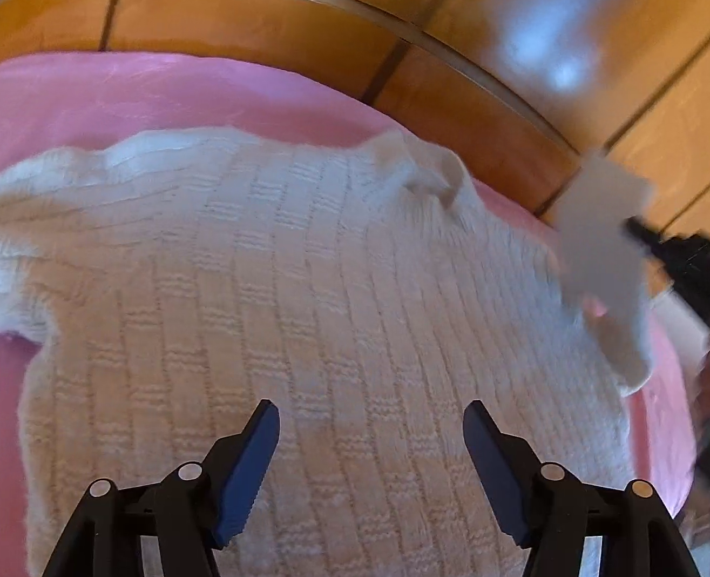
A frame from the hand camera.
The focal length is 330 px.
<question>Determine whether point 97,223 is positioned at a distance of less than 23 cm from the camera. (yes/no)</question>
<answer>yes</answer>
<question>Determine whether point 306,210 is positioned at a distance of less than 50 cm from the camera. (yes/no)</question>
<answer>yes</answer>
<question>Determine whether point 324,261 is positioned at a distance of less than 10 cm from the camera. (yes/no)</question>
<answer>no</answer>
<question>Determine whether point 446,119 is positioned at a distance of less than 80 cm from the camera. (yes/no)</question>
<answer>yes</answer>
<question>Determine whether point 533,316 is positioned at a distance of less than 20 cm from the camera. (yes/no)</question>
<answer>no</answer>
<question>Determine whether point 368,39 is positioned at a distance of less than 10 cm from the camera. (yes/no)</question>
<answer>no</answer>
